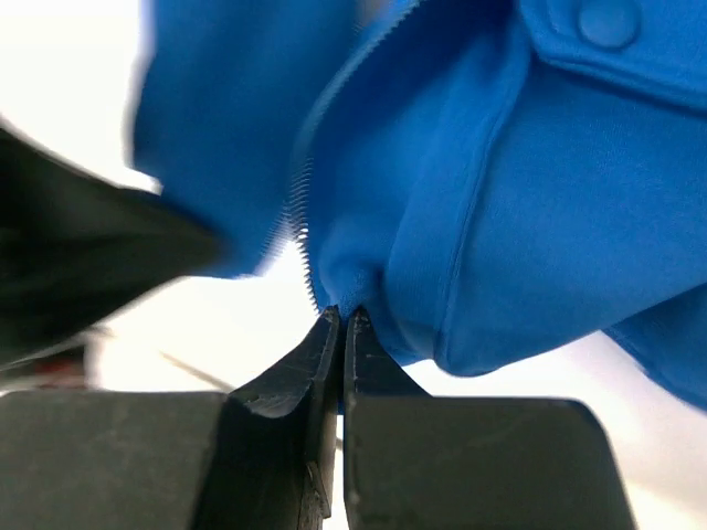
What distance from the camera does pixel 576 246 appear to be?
120 millimetres

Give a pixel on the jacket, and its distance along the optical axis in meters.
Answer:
(530, 221), 0.123 meters

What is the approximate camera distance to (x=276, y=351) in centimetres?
31.4

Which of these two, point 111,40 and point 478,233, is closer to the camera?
point 478,233

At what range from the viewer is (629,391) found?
0.21 metres

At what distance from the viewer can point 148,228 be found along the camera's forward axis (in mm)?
161

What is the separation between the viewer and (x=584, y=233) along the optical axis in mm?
120

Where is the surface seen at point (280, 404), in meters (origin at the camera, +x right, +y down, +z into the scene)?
(-0.014, 0.024, 0.067)

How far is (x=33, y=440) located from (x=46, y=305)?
0.458 ft

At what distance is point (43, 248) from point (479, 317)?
0.14 metres

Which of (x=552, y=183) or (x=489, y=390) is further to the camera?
(x=489, y=390)

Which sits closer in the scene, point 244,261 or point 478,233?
point 478,233

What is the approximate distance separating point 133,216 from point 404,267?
10.2 centimetres

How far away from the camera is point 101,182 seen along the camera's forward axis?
146 mm

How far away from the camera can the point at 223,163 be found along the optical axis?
175 millimetres

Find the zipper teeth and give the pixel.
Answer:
[299,221]

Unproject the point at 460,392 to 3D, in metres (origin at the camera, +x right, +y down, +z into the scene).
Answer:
(0.056, 0.082, 0.251)

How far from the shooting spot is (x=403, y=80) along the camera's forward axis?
13.9 cm

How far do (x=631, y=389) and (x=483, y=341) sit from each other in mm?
125
